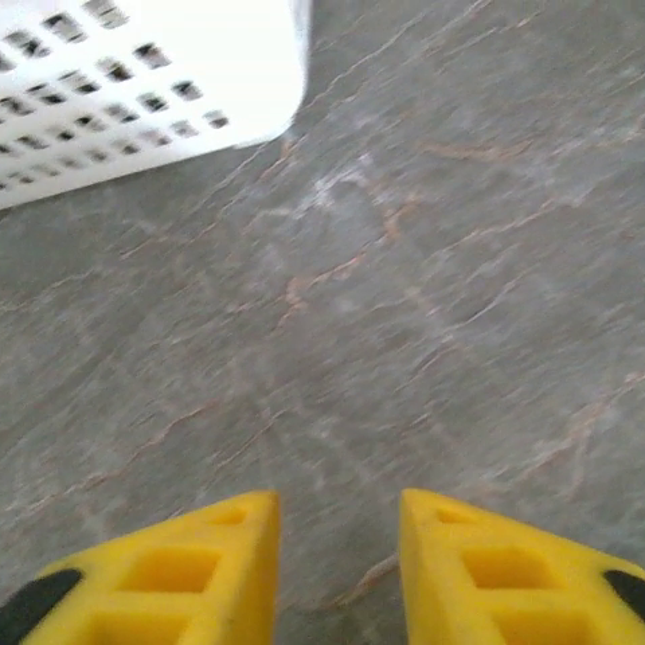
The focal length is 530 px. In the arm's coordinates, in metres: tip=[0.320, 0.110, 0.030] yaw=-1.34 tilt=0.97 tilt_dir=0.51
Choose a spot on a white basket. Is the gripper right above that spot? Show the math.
White basket: pixel (36, 100)
Spot straight below the gripper: (372, 523)
Gap right in the image ~ -0.067 m
Gap up in the image ~ 0.096 m
Image right, in the arm's axes = (cos(yaw), sin(yaw)) = (cos(-1.34), sin(-1.34)) = (0.229, -0.973)
Image up, in the arm's axes = (-sin(yaw), cos(yaw)) = (0.973, 0.229)
Move = gap right * image right + gap up * image up = -0.067 * (0.229, -0.973) + 0.096 * (0.973, 0.229) = (0.078, 0.087) m
Goal = tip + move = (0.320, 0.110) + (0.078, 0.087) = (0.398, 0.197) m
Length of the move = sqrt(0.078**2 + 0.087**2) = 0.117 m
Lined up (within 0.02 m)? 0.117 >= 0.02, so no
